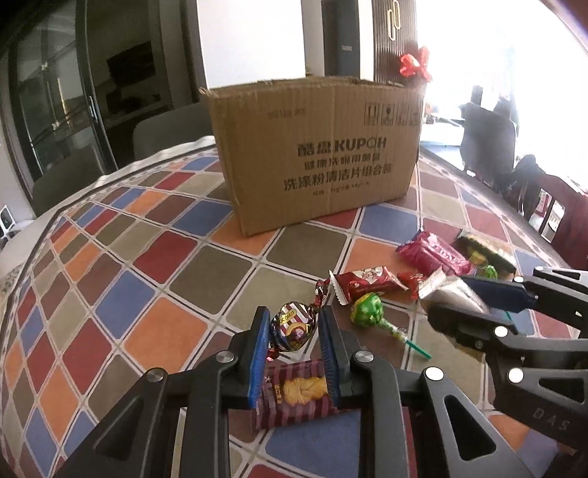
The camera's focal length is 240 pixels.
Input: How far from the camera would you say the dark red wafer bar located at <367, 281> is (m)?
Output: 0.178 m, roughly.
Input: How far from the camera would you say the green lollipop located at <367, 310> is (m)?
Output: 0.159 m, roughly.
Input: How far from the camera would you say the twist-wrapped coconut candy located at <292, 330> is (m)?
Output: 0.113 m, roughly.
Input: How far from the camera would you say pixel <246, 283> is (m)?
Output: 0.208 m, roughly.
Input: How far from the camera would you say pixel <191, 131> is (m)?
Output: 0.605 m, roughly.
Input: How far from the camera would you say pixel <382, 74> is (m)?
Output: 1.987 m, roughly.
